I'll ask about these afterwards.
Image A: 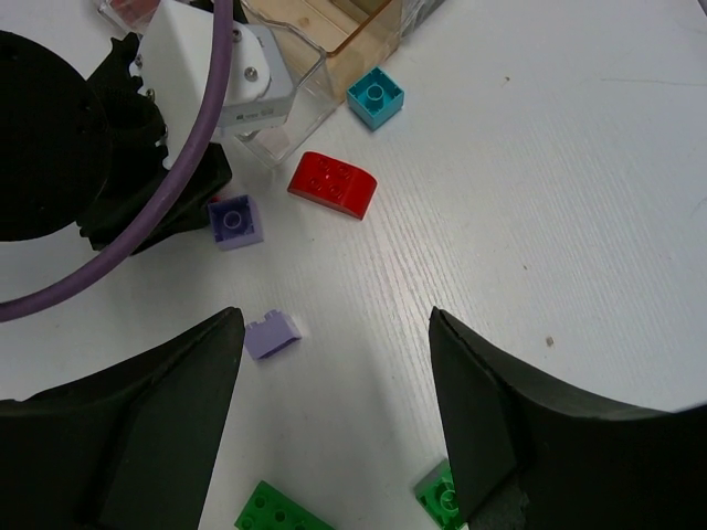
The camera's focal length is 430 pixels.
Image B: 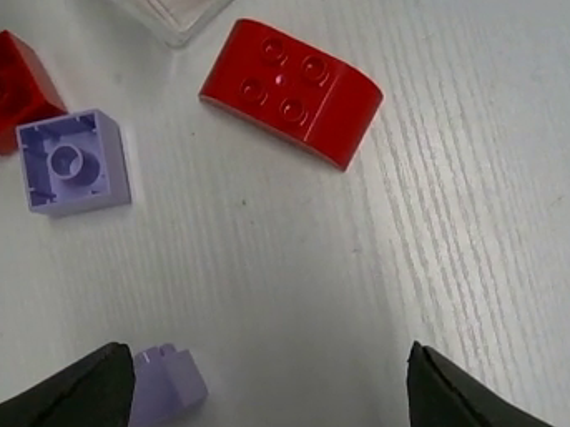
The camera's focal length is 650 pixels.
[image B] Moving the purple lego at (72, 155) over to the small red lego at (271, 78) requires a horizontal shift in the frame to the right.
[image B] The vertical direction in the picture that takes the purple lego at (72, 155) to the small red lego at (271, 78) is up.
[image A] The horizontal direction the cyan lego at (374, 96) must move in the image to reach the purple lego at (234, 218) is left.
